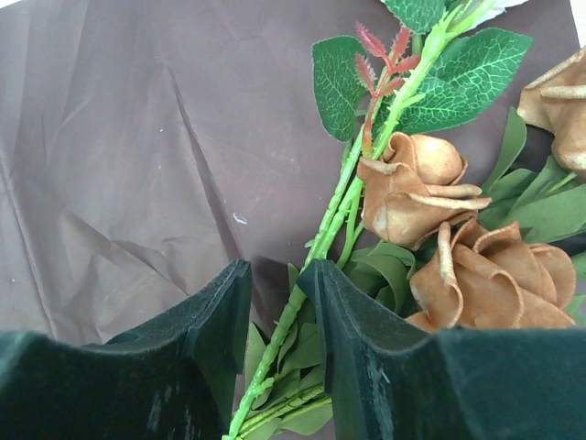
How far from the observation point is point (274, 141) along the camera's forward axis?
152 millimetres

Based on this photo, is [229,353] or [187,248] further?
[187,248]

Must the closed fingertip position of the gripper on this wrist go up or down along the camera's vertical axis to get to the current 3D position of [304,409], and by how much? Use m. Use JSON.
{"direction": "down", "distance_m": 0.057}

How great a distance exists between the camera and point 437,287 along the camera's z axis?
0.099 m

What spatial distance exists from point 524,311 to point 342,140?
7.9cm

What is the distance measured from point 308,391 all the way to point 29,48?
201mm

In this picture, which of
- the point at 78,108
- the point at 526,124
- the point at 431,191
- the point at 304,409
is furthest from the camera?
the point at 78,108

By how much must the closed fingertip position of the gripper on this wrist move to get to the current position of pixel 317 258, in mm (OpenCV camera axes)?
(14, -6, -14)

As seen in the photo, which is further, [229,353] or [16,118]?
[16,118]

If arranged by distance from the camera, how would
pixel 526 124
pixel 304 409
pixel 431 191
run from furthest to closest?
pixel 304 409, pixel 526 124, pixel 431 191

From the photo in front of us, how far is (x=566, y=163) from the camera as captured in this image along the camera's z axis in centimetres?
10.8

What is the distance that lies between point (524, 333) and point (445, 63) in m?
0.104

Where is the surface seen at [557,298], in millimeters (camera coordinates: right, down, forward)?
(75, 22, 102)

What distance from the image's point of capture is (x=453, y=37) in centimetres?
11.5

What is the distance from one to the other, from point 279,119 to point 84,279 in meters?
0.122

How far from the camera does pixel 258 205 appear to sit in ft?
0.511

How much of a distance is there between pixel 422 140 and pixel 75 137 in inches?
6.16

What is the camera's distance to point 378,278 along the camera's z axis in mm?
125

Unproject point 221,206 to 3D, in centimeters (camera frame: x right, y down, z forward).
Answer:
(-3.3, -0.7, 15.9)

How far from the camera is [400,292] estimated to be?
117 mm

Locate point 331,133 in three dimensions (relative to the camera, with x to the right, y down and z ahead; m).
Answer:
(0.014, -0.034, 0.135)

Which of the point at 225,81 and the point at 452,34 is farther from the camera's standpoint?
the point at 225,81

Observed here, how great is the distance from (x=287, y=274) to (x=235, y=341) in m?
0.046

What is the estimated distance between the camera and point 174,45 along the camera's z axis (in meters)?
0.157

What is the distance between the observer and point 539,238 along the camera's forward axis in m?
0.110

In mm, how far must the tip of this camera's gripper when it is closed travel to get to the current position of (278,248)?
11

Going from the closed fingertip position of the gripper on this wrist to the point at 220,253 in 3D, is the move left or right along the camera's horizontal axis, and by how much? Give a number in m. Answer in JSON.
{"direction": "left", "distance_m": 0.028}
